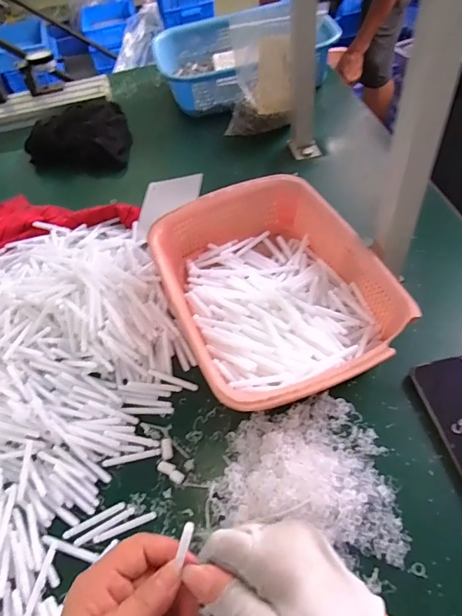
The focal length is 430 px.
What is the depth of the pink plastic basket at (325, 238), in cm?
50.3
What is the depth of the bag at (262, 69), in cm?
71.4
